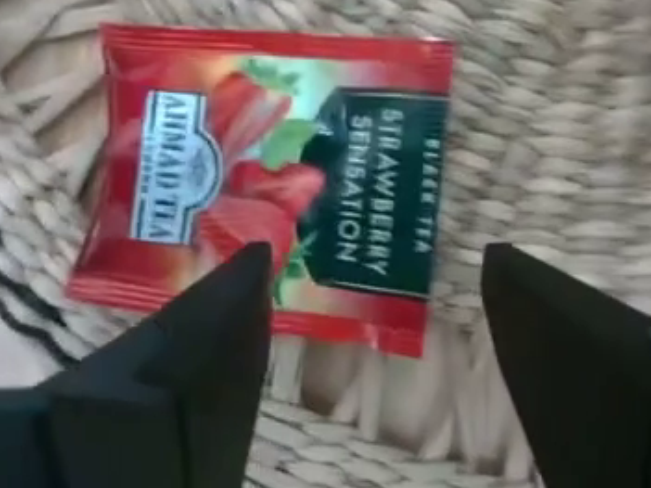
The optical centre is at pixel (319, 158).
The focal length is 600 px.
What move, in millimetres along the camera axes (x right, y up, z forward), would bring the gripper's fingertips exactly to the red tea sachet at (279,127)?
[-19, 25, 18]

